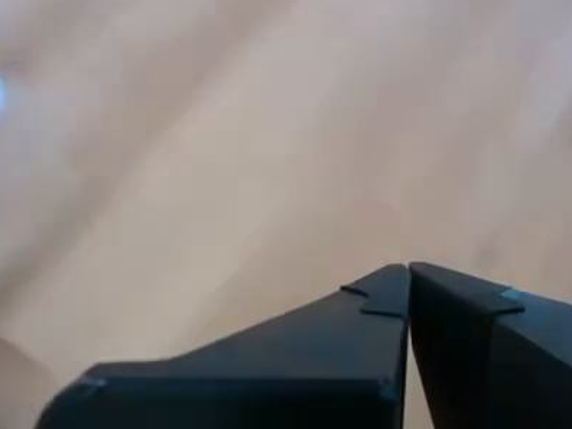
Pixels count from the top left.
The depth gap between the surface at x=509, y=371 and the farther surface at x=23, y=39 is 27.3cm.
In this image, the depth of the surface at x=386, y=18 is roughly 35.7cm.
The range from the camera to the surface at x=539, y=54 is 36.3cm.
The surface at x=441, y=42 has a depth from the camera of 35.8cm.
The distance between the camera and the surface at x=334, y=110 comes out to 34.0cm.
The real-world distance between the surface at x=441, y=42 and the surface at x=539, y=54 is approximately 8.8cm.
